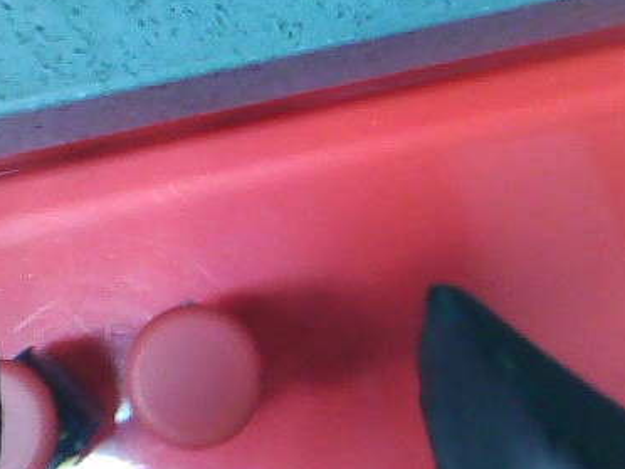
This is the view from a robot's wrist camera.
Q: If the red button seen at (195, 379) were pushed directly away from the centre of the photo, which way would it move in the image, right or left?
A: Left
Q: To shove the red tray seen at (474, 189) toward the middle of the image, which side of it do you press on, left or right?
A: Right
